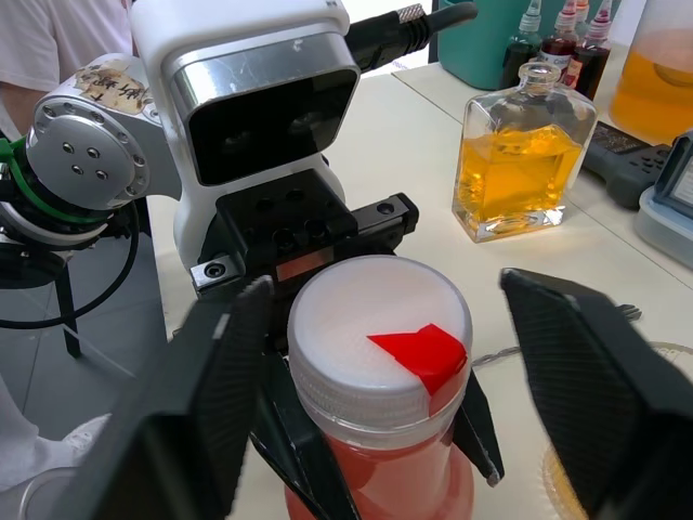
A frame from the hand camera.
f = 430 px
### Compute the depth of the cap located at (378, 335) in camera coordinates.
8.2 centimetres.

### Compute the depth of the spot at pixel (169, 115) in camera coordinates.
9.9 centimetres.

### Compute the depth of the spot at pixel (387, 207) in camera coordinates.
14.3 centimetres.

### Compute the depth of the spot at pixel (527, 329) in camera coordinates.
9.5 centimetres.

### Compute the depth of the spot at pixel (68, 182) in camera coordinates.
20.1 centimetres.

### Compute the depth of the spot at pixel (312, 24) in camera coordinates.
9.2 centimetres.

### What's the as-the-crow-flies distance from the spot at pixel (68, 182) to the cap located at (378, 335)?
19.0 centimetres.

